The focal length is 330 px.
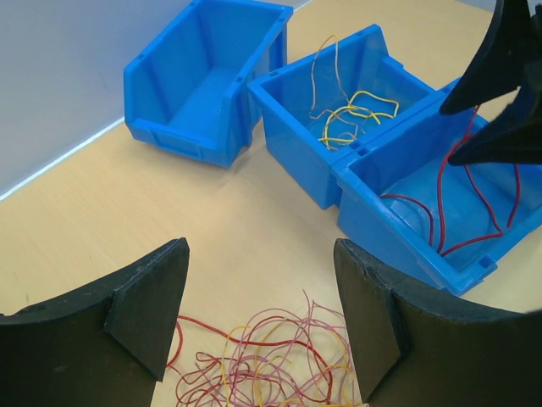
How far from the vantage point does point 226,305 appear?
0.356 metres

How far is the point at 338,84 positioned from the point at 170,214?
11.31 inches

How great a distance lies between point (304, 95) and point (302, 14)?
12.59 inches

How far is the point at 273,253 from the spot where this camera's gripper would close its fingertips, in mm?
239

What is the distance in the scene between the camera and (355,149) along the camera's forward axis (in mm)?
322

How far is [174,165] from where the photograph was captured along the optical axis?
1.514 ft

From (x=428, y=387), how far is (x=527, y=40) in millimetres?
280

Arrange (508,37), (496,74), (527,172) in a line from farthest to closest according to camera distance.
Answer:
(527,172), (496,74), (508,37)

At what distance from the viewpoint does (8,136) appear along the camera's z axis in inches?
16.23

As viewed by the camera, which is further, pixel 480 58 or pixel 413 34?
pixel 413 34

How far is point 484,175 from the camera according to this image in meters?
0.428

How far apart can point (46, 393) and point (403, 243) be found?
0.866 ft

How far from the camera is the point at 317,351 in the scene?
329 mm

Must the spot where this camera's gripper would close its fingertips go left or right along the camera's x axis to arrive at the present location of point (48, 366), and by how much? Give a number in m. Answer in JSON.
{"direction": "left", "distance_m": 0.035}

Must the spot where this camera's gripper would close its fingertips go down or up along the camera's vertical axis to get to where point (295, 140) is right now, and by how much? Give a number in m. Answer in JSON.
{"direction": "up", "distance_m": 0.089}

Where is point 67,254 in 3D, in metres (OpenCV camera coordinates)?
(-0.248, 0.056, 0.395)

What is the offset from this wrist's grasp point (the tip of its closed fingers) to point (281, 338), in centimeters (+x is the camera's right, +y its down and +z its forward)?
(1.4, 11.7, 18.7)

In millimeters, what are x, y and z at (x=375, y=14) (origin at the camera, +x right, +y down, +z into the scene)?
(199, -377, 640)

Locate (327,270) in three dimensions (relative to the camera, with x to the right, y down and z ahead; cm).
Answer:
(6.0, 6.9, 37.3)

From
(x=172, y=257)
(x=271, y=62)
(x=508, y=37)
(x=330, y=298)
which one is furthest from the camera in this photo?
(x=271, y=62)

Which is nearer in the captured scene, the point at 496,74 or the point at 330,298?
the point at 496,74

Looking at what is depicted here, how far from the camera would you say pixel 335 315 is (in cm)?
34.7

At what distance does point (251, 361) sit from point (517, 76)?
34.4 cm

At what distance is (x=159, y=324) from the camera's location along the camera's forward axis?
115 millimetres

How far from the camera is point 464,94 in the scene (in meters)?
0.290

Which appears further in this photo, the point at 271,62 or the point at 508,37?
the point at 271,62

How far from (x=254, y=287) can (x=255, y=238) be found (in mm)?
59
